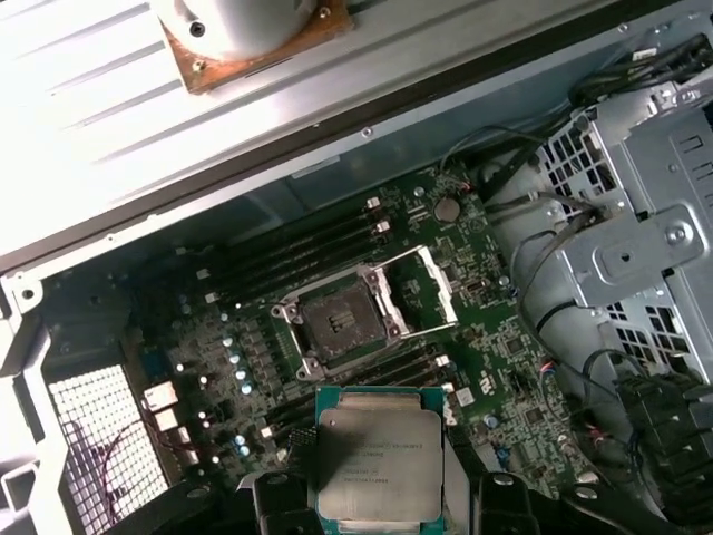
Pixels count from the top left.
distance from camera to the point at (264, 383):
36 cm
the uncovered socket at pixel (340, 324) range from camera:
36 cm
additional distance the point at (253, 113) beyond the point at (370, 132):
18 cm
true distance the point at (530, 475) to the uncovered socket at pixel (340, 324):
20 cm
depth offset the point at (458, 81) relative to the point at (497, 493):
11 cm
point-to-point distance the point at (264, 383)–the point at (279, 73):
27 cm
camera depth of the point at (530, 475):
35 cm
